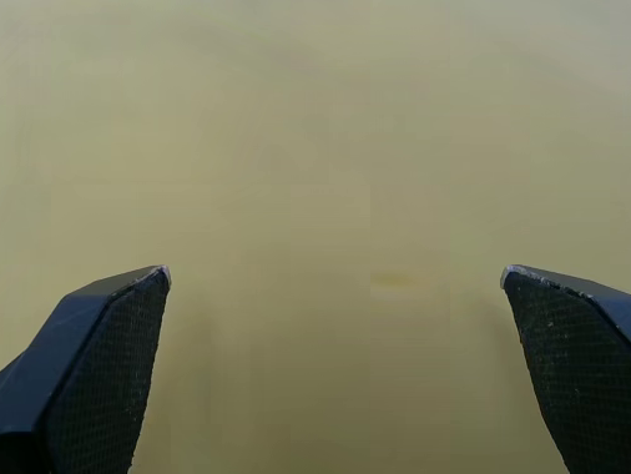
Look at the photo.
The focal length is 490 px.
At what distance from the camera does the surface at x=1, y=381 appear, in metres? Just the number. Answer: 0.058
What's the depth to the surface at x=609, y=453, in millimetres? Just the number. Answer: 70
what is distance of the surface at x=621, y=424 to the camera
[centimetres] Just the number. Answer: 6.8
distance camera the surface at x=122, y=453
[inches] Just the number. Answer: 2.9
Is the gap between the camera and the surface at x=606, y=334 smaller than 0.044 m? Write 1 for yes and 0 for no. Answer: 0
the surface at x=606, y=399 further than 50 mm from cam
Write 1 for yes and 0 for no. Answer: 1
